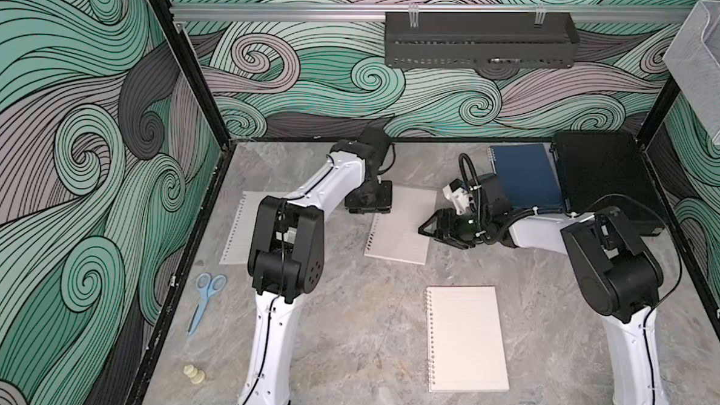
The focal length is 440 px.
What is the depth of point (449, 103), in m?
1.196
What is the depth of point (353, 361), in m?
0.852
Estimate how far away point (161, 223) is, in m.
0.981
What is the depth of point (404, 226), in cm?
103.4
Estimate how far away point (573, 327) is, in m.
0.891
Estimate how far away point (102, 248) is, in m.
0.799
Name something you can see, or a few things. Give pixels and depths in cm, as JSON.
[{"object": "blue handled scissors", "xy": [208, 285], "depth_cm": 94.4}, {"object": "small yellow-green object", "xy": [196, 376], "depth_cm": 80.6}, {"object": "black hard case", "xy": [645, 209], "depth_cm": 61.6}, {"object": "near open spiral notebook", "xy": [465, 352], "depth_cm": 85.1}]
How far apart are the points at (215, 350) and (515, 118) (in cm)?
91.8
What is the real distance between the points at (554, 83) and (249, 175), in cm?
83.4
